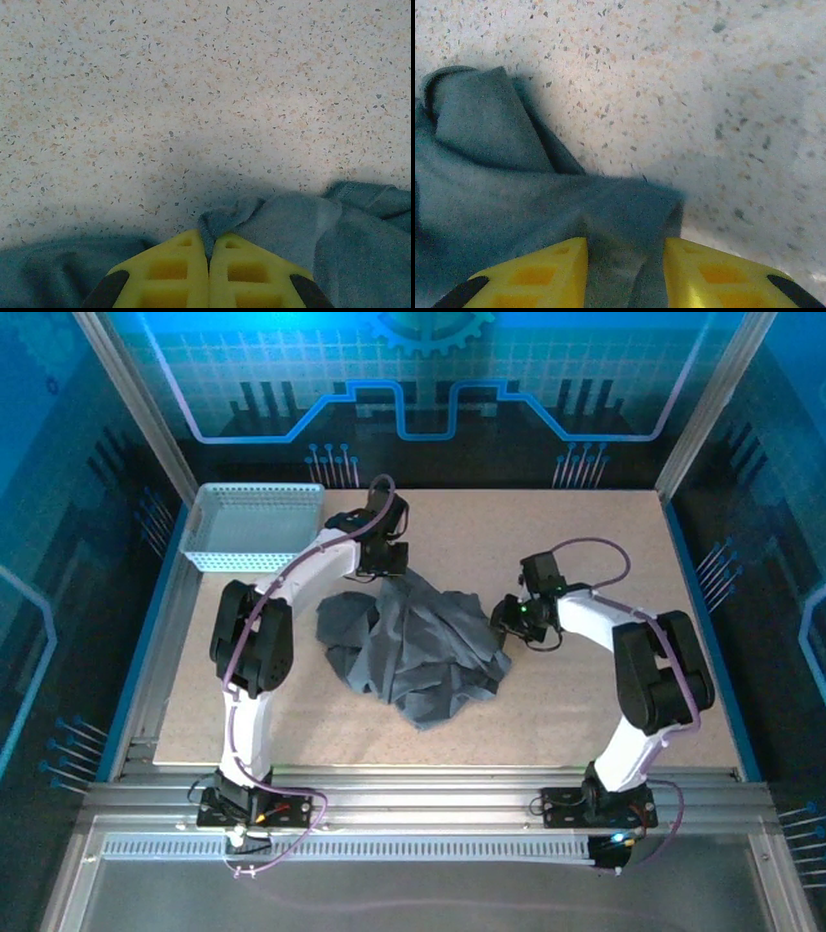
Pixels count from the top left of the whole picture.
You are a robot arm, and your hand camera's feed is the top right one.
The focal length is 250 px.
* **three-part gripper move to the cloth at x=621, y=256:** Left by 0.2cm, down by 0.1cm, back by 0.2cm
